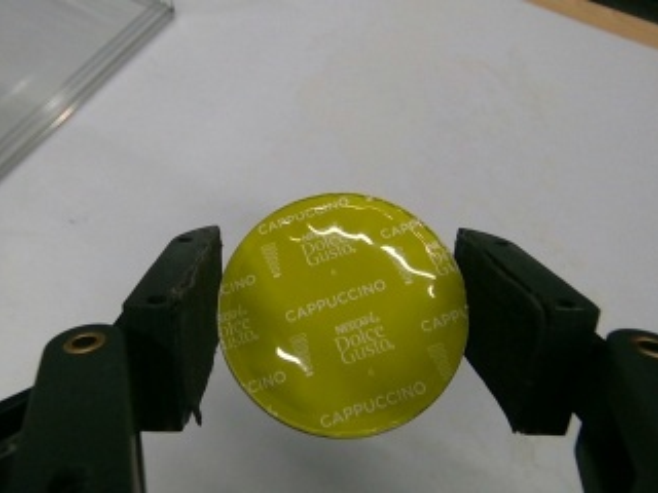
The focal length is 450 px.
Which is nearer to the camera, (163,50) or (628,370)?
(628,370)

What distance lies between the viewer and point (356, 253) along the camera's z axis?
93mm

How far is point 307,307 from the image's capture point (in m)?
0.091

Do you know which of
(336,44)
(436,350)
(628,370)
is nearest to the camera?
(628,370)

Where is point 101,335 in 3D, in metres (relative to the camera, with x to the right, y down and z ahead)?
(-0.034, 0.013, 0.065)

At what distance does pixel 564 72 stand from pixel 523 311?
0.865ft

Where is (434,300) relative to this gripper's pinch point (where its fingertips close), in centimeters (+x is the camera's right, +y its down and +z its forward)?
(2.0, 0.4, -2.1)

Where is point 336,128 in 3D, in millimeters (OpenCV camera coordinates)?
(4, -63, 240)

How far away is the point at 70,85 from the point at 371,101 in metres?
0.163

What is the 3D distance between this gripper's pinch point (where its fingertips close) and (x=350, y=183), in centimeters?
11.7

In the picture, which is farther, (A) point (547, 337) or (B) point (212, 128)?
(B) point (212, 128)

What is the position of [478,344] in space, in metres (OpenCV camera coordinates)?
(0.029, 0.019, 0.090)

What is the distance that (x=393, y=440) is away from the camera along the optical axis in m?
0.169

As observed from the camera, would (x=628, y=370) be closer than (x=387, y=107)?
Yes

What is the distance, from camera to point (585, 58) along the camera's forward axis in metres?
0.293

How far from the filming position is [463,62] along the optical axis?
277 mm

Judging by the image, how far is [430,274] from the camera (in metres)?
0.092

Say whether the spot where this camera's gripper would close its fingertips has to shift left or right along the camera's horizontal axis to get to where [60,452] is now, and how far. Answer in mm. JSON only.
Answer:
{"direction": "left", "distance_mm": 30}

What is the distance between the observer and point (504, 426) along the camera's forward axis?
17.7 centimetres

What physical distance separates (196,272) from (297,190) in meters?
0.142

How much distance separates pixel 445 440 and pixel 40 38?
29.7 centimetres

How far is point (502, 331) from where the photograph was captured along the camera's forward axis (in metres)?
0.082

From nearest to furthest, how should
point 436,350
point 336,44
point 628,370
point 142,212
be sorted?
point 628,370
point 436,350
point 142,212
point 336,44

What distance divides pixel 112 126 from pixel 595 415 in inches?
9.20

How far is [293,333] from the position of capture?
0.296 ft

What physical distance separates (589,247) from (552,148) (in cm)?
6.1

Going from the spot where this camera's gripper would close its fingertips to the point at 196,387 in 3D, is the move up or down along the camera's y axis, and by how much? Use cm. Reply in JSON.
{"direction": "down", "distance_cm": 1.9}
